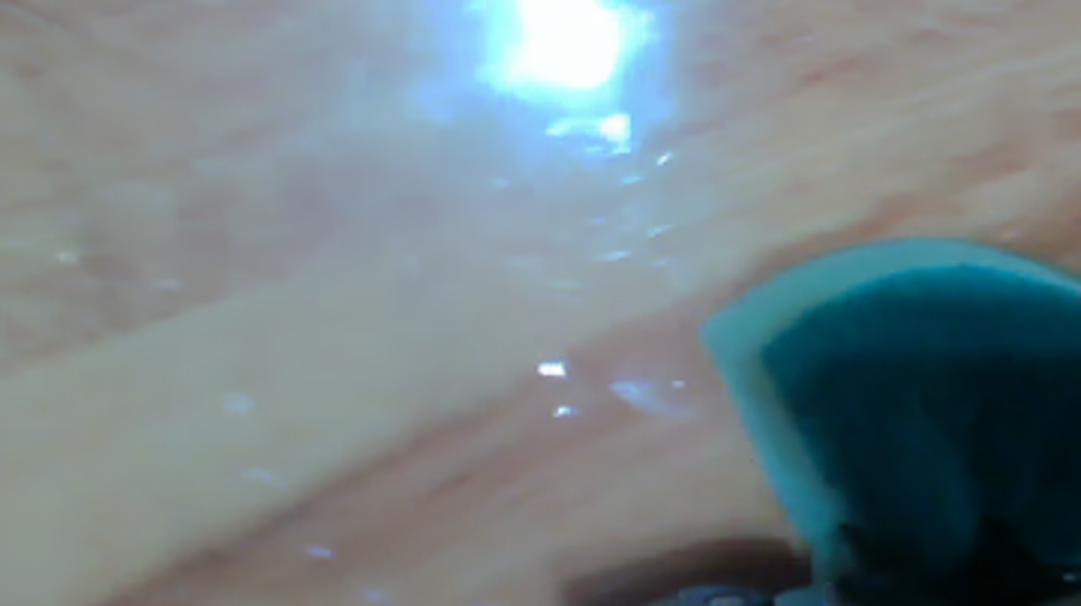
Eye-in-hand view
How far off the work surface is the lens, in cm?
22.7 cm.
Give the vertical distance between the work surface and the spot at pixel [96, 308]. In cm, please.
0.0 cm.
